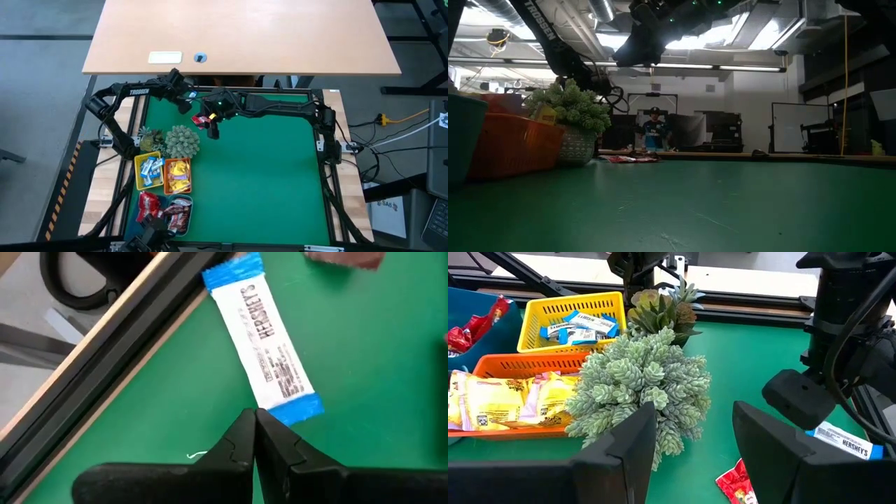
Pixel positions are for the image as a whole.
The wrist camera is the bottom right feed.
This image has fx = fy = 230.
(1) sideways + vertical offset from gripper axis to the red packet at (738, 488)
Give it in inches. Reply in plain English.
Solution: I'd say 2.8 inches to the right and 6.5 inches down.
(2) How much farther forward along the gripper's pointing direction is the red packet at (738, 488) than the fingertips in inches? Reply in plain English.
Solution: 4.3 inches or so.
